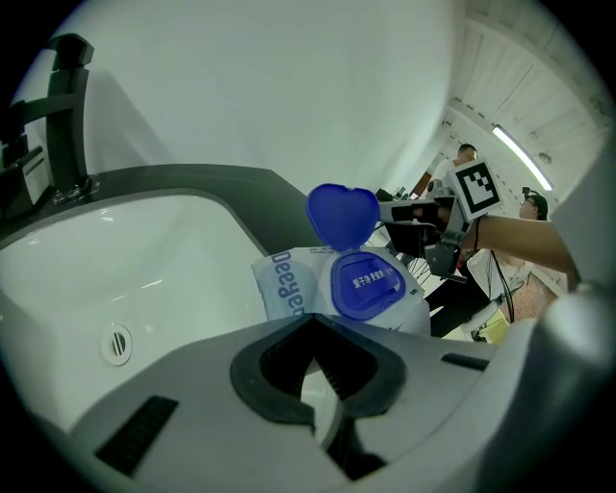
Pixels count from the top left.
Compare the depth of the spot at pixel [250, 188] and the spot at pixel [220, 315]. Which is farther?
the spot at pixel [250, 188]
How far away does the spot at pixel [282, 333] sit from the point where this was shot, in cm?
7.6 centimetres
Pick the nearer of the spot at pixel [345, 136] and the spot at pixel [287, 191].
the spot at pixel [287, 191]
Could you tell me how far apart the spot at pixel [282, 333] and the spot at pixel [348, 296] really are, in cm?
7.1 centimetres
How far away does the spot at pixel [348, 296] sit from the point where this was shot, in cm?
12.4 centimetres
Quick one: depth of the spot at pixel [396, 155], in cm?
102.2 centimetres
What's the distance between the spot at pixel [287, 191] and the spot at pixel [250, 188], in cm?
8.6 centimetres
